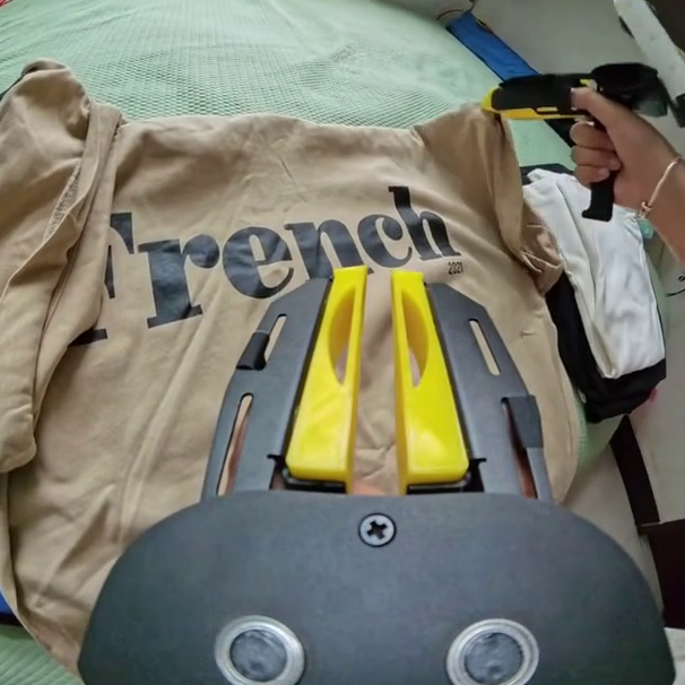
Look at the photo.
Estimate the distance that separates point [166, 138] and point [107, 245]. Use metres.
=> 0.103
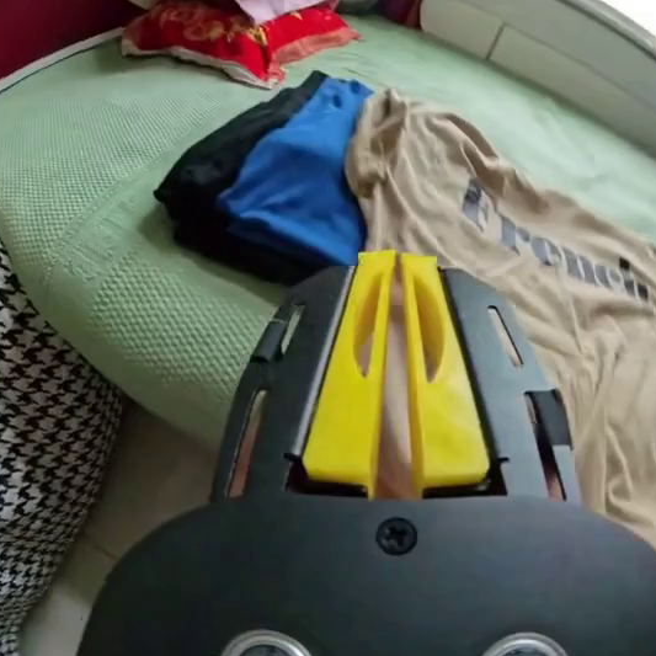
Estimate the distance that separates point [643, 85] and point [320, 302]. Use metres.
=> 1.958
